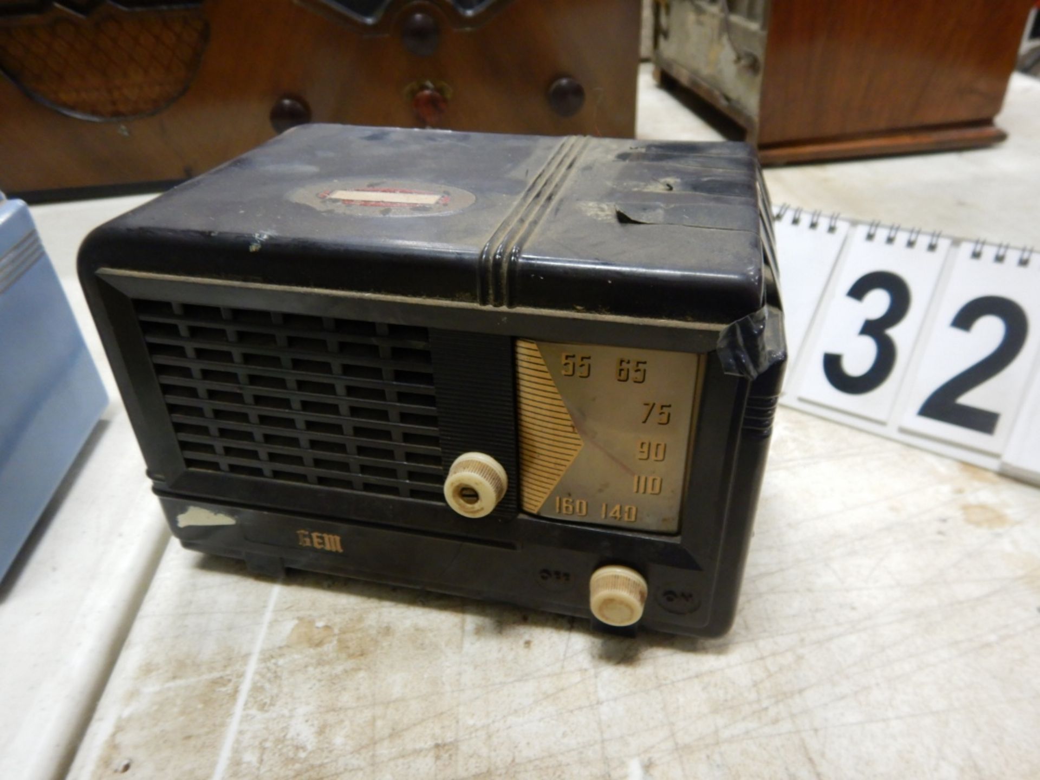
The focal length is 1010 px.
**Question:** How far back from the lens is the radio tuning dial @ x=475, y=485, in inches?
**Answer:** Roughly 12.2 inches.

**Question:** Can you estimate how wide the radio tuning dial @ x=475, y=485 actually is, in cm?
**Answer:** Looks like 2.0 centimeters.

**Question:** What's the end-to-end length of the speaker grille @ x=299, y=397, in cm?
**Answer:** Looks like 9.7 centimeters.

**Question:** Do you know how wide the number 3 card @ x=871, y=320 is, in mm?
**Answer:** About 43 millimeters.

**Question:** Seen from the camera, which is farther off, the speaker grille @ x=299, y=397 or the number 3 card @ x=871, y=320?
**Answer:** Probably the number 3 card.

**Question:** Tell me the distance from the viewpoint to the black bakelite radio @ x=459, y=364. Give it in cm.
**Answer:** Roughly 30.4 centimeters from the viewpoint.

